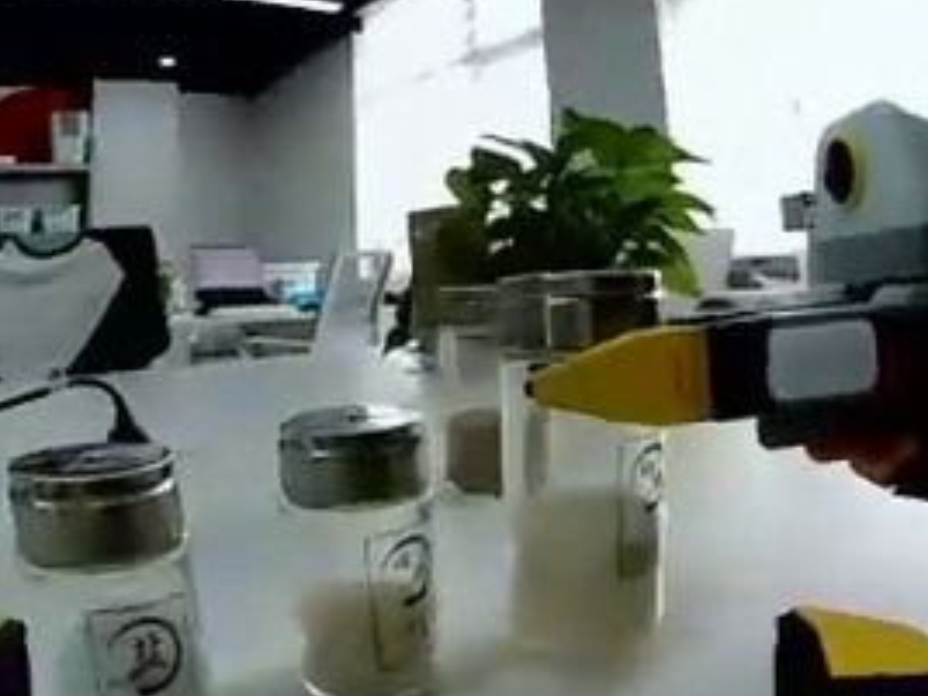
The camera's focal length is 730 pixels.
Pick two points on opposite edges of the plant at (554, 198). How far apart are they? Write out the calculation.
True span ≈ 38.7 cm
Edges: (450, 194), (706, 206)
Span in pixels = √((706 - 450)² + (206 - 194)²) = 256 px
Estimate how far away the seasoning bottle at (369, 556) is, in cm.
21.3
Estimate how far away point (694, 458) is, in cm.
47.0
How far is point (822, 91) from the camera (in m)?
2.15
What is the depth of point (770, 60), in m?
2.30
